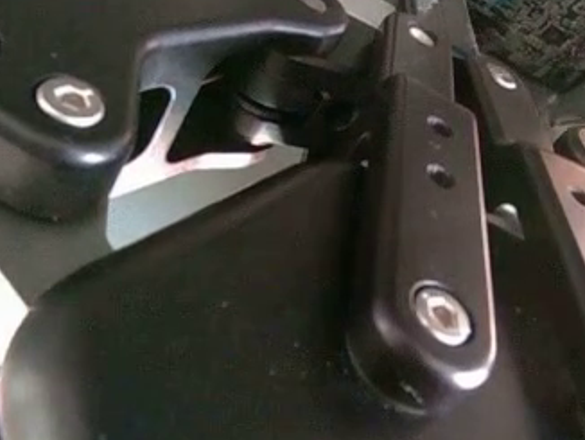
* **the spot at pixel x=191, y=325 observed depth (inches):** 2.3
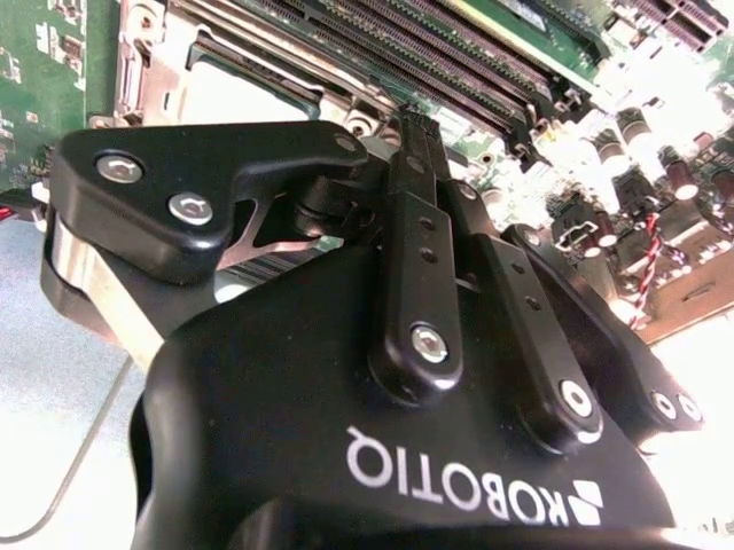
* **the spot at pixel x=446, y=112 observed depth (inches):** 5.8
